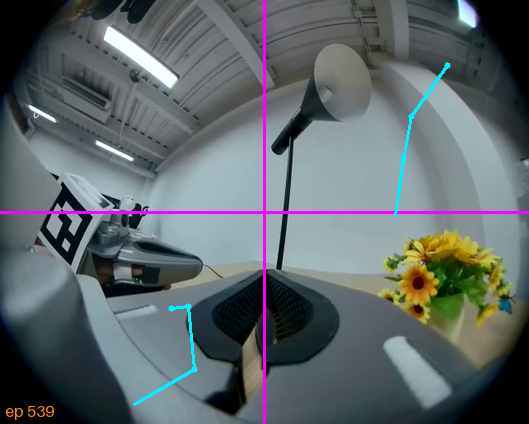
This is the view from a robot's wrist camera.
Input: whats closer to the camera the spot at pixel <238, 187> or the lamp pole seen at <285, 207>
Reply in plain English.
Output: Going with the lamp pole seen at <285, 207>.
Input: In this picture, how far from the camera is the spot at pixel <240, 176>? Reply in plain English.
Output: Depth: 120.9 centimetres.
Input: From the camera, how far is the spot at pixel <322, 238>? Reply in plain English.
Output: That's 68.9 centimetres.
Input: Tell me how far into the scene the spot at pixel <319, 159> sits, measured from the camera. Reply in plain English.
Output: Approximately 82.2 centimetres.
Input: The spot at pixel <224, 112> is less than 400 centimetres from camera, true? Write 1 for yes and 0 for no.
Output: 1
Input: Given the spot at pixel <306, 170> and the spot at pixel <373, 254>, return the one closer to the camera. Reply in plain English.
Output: The closer one is the spot at pixel <373, 254>.
